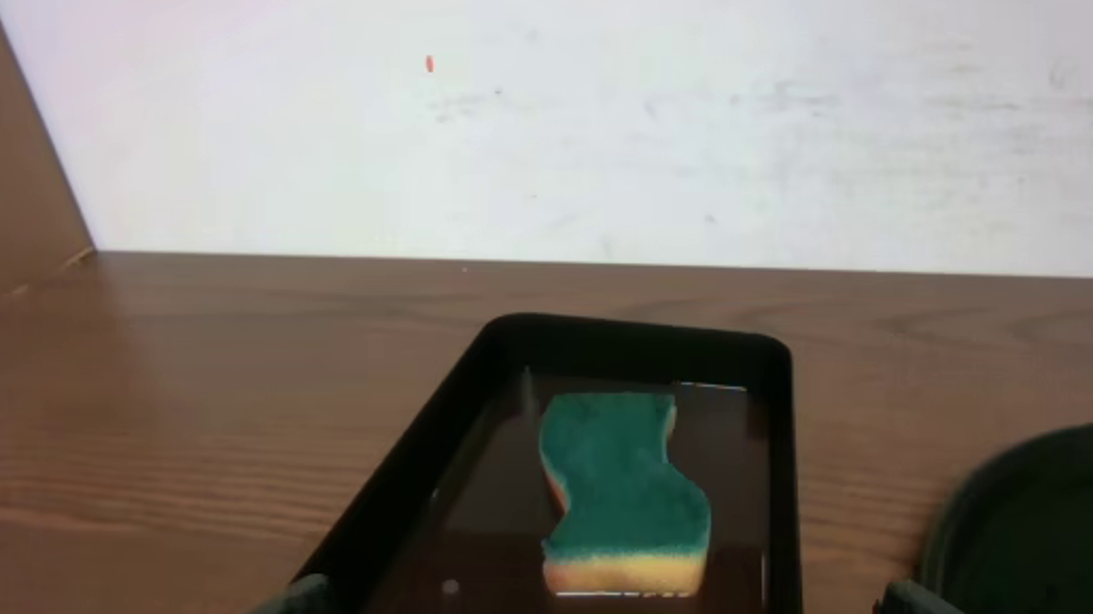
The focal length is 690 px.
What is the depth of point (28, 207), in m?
0.597
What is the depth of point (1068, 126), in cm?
52.2
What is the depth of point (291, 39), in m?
0.540
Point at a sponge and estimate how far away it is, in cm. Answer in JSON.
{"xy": [627, 547], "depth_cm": 28.6}
